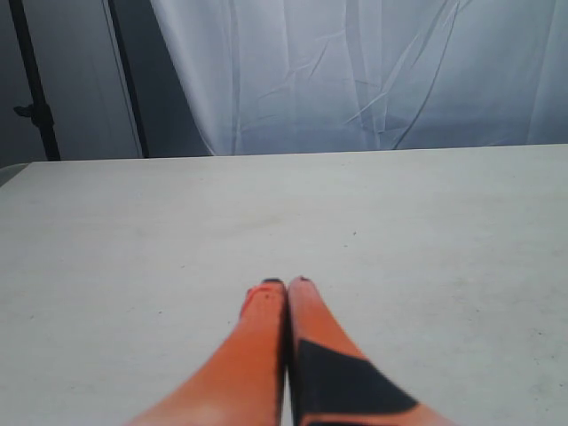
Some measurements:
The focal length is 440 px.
> What's the camera's distance to the surface at [390, 263]?
1. 0.244 metres 2. 0.437 metres
2.
> Is the surface at [539, 348] or the surface at [214, 105] the nearer one?
1. the surface at [214, 105] 2. the surface at [539, 348]
2.
> what depth is the surface at [221, 358] at
1. 0.078 metres 2. 0.153 metres 3. 0.303 metres 4. 0.039 metres
1.
> Which one is farther, camera-wise: the surface at [299, 54] or the surface at [365, 252]?
1. the surface at [299, 54] 2. the surface at [365, 252]
1.
> Estimate how far from the lens the surface at [78, 99] is.
1. 4.705 metres 2. 2.182 metres 3. 1.012 metres 4. 10.148 metres
3.
